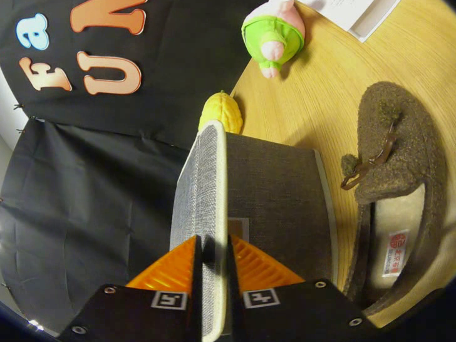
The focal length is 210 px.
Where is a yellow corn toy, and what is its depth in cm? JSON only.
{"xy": [222, 112], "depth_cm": 54.2}
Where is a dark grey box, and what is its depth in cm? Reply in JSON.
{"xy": [277, 200], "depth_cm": 20.3}
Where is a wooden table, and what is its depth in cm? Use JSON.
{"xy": [337, 87], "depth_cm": 24.5}
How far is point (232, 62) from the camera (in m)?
0.698
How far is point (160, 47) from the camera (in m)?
0.642
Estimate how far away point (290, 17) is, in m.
0.261
